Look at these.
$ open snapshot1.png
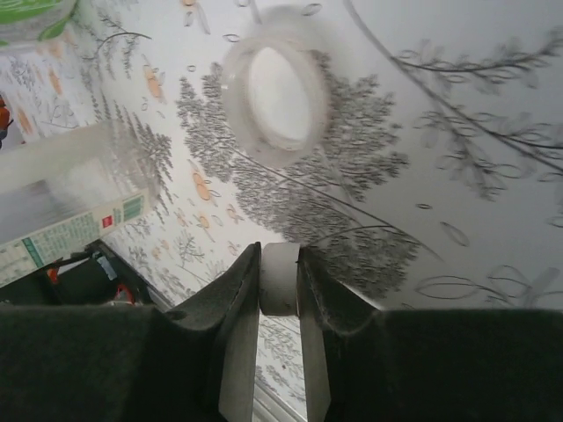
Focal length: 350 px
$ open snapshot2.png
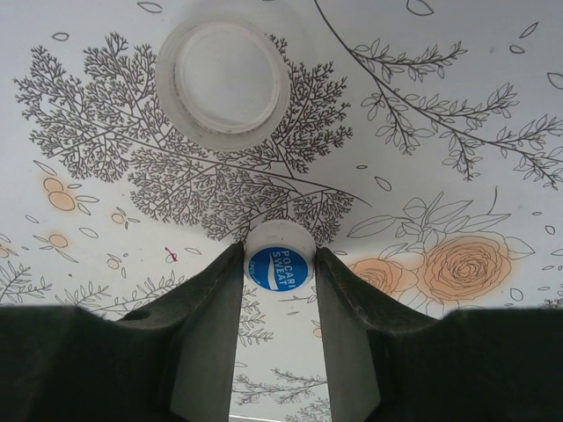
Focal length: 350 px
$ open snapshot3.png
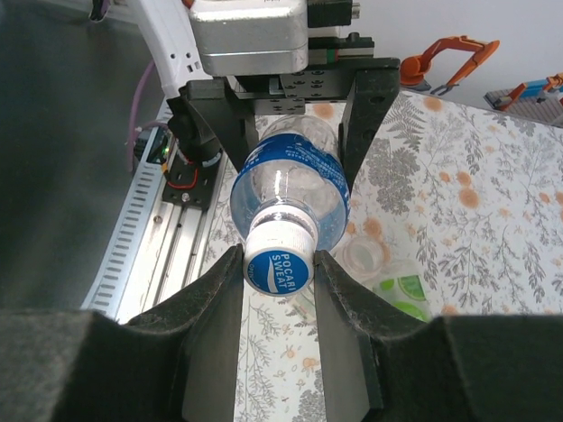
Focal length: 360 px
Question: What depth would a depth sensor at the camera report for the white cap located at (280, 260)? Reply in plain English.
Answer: It's roughly 0.127m from the lens.

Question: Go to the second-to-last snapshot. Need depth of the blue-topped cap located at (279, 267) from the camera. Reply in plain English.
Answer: It's about 0.140m away.

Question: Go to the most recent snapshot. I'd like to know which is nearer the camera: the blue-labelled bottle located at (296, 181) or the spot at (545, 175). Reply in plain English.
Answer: The blue-labelled bottle located at (296, 181) is closer.

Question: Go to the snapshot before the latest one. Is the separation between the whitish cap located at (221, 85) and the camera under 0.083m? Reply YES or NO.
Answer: NO

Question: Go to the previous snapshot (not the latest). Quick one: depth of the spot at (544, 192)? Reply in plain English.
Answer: Its depth is about 0.131m.

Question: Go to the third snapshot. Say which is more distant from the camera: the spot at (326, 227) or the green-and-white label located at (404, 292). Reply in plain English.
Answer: My answer is the green-and-white label located at (404, 292).

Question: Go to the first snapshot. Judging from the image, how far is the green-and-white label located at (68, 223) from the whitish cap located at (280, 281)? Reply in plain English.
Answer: I get 0.136m.

